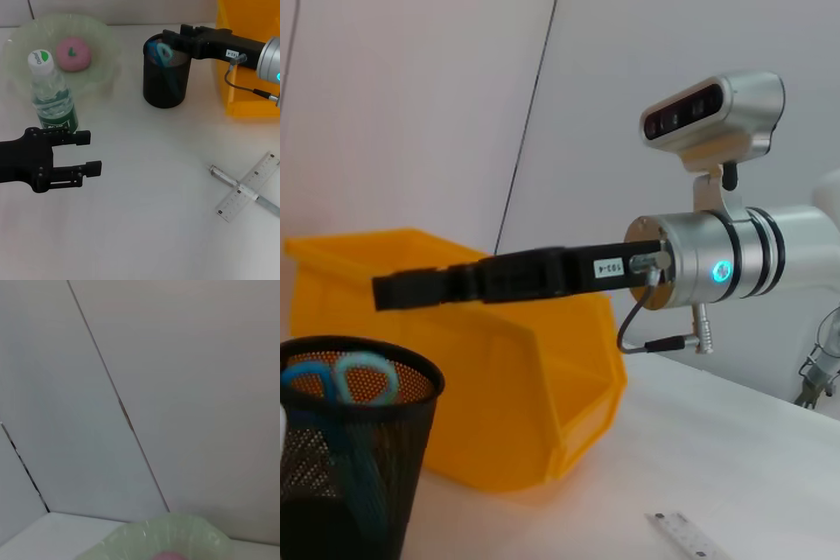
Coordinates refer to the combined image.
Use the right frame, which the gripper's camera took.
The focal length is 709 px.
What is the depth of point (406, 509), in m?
0.367
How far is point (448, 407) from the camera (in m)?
0.455
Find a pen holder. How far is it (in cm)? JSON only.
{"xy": [336, 478], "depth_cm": 32.8}
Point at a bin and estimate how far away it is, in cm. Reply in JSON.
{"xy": [500, 386], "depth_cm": 43.8}
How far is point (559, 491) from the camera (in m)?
0.499
